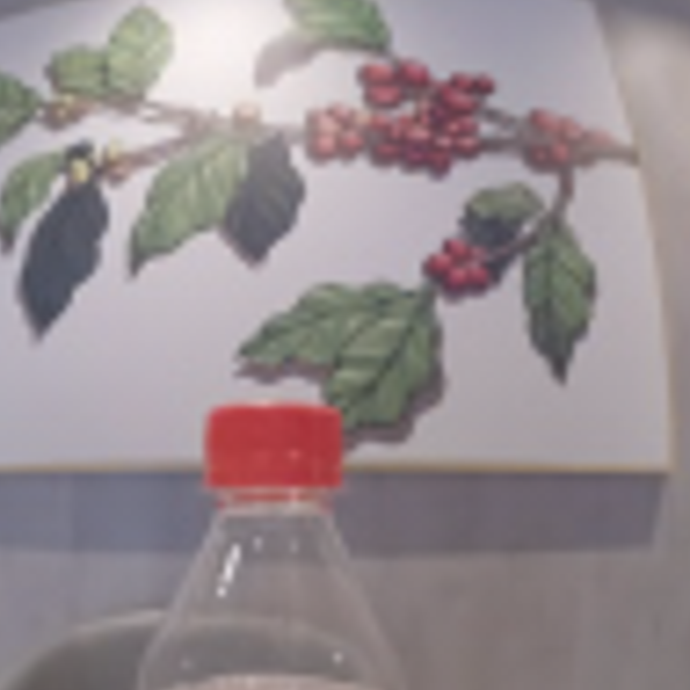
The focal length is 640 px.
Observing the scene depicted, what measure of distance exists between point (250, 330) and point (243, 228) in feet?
0.693

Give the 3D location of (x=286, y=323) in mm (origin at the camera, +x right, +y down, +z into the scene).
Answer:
(-108, -44, 1207)

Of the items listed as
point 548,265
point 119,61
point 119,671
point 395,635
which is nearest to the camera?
point 119,671

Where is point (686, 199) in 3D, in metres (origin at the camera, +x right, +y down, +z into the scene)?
(0.804, -0.402, 1.331)

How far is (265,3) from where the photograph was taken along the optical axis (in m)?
1.377

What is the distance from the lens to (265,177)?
126.8 centimetres

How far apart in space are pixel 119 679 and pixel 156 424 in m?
0.478

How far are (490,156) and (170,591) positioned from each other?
1.108 meters

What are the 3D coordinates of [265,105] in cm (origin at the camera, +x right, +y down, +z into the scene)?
(-15.5, -53.2, 130.6)

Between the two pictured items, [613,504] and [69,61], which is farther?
[69,61]

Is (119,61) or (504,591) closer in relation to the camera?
(504,591)

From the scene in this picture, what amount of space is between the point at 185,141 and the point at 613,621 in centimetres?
133.1

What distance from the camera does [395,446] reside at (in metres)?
1.166

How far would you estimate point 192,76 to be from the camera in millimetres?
1323

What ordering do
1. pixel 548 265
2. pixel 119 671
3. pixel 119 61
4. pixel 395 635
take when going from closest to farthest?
pixel 119 671, pixel 395 635, pixel 548 265, pixel 119 61

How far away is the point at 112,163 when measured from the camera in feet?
4.184

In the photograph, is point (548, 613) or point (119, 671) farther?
point (548, 613)

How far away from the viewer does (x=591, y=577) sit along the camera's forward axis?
1155mm

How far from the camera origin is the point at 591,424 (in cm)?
118.4

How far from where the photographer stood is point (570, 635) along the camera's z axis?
1.130 m

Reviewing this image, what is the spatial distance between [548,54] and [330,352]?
928mm

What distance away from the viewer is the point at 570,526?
46.22 inches

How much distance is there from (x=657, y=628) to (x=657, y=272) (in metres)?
0.754
